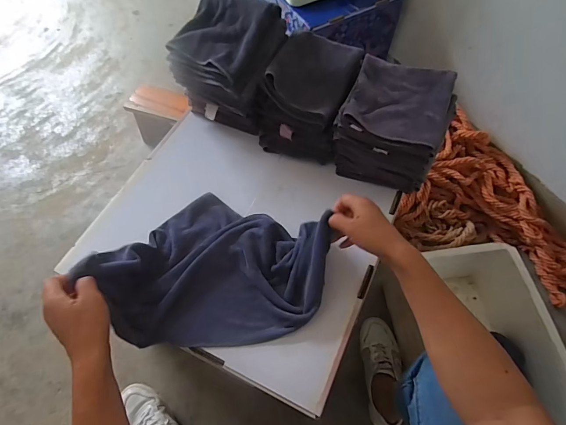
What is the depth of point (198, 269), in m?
0.48
